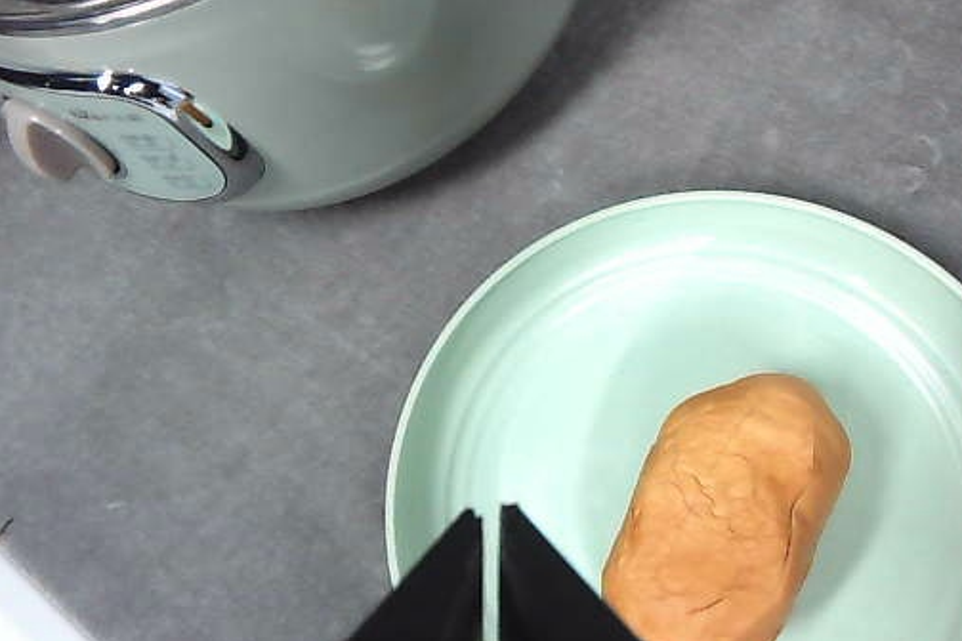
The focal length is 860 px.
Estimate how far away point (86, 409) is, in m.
0.363
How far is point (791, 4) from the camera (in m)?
0.330
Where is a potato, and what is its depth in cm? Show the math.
Position in the image: (745, 466)
Edges: (636, 485), (811, 554)
Span in pixels = √((811 − 636)² + (554 − 485)²) = 188 px
True span ≈ 4.8 cm
Distance from the camera = focal length × true span / span in pixels = 860 × 4.8 / 188 = 22.0 cm
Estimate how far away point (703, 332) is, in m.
0.298
